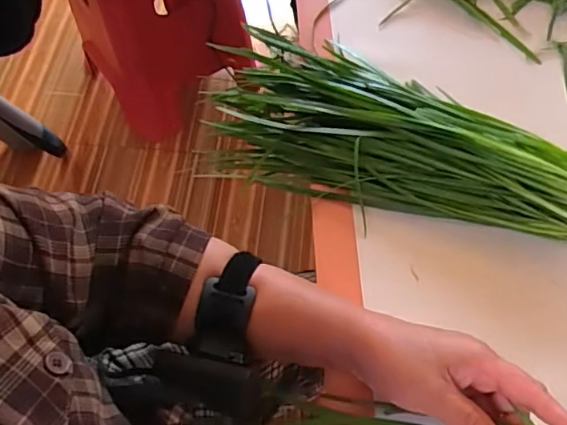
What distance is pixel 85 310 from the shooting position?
347mm

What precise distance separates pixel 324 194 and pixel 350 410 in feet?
0.56

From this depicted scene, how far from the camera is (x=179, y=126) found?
50.54 inches

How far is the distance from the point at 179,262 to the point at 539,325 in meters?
0.27

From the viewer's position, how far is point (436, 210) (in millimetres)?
432

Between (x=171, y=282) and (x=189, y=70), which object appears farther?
(x=189, y=70)

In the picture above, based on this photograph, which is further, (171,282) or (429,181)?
(429,181)

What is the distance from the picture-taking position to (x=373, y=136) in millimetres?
439

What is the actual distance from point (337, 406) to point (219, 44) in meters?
0.89

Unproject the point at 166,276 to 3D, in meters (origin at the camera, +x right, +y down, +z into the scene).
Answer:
(-0.078, 0.043, 0.360)

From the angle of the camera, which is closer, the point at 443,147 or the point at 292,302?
the point at 292,302

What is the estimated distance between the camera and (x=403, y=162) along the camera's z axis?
0.43m

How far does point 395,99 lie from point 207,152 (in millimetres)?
880

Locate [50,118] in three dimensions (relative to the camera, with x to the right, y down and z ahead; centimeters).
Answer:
(-59.1, -24.0, 136.8)

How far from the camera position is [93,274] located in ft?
1.16

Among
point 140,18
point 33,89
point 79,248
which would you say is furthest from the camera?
point 33,89

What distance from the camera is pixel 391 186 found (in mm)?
438

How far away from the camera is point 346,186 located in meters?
0.45

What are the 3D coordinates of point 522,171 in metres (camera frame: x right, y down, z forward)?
(0.183, -0.031, 0.404)

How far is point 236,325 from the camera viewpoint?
0.37 m

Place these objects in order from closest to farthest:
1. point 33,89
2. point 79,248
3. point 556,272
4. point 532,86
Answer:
point 79,248 → point 556,272 → point 532,86 → point 33,89

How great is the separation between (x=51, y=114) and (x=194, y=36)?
49.2 centimetres

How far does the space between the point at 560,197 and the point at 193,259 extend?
0.903 feet
